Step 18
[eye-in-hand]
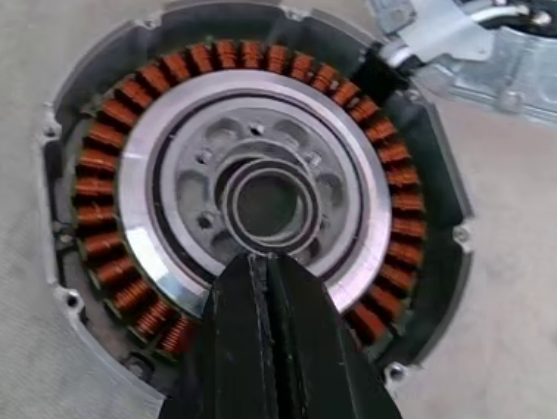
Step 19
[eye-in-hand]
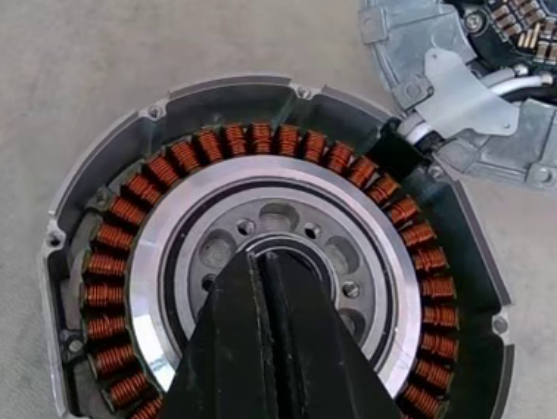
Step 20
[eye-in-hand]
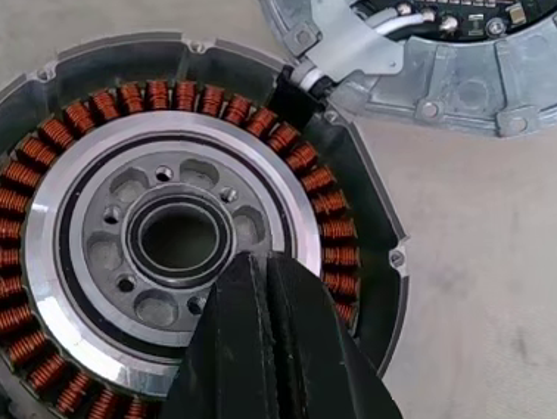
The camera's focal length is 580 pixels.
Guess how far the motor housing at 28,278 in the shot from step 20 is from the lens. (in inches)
4.1
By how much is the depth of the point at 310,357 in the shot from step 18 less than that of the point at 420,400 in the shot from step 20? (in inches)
2.8
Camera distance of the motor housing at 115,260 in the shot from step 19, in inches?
4.4
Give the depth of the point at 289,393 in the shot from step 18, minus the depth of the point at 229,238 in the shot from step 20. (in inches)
-1.9
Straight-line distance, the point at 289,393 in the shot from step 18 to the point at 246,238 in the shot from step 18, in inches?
2.0
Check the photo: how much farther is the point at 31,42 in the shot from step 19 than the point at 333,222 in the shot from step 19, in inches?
1.1
